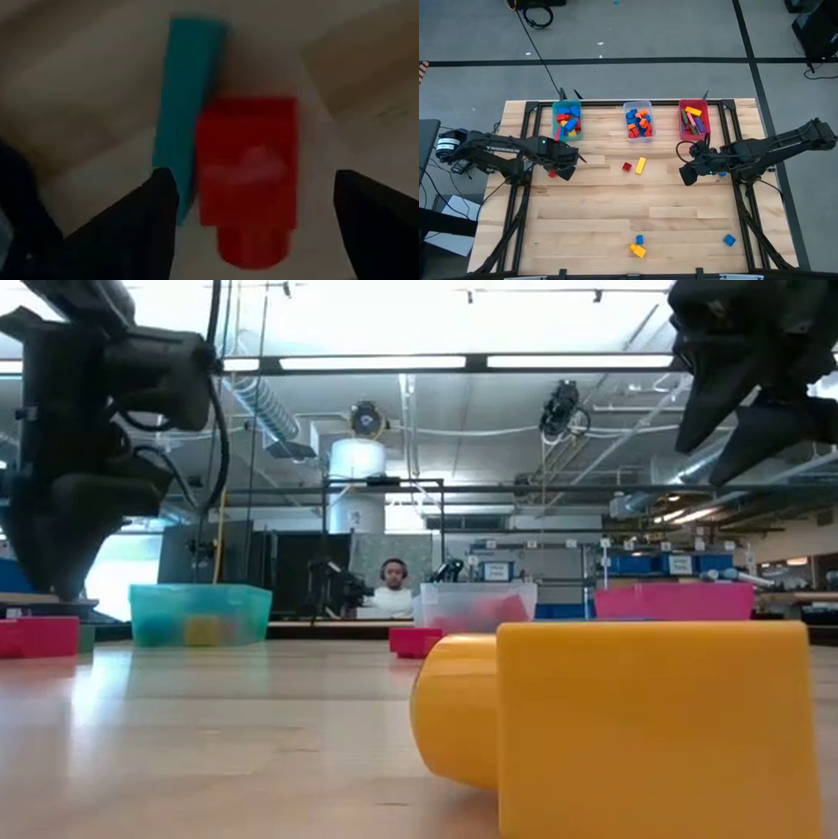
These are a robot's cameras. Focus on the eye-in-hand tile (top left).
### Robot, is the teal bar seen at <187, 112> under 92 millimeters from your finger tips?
yes

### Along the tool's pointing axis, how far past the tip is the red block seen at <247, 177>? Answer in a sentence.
Looking down the gripper's axis, the fingertips are behind the red block seen at <247, 177> by 1.7 centimeters.

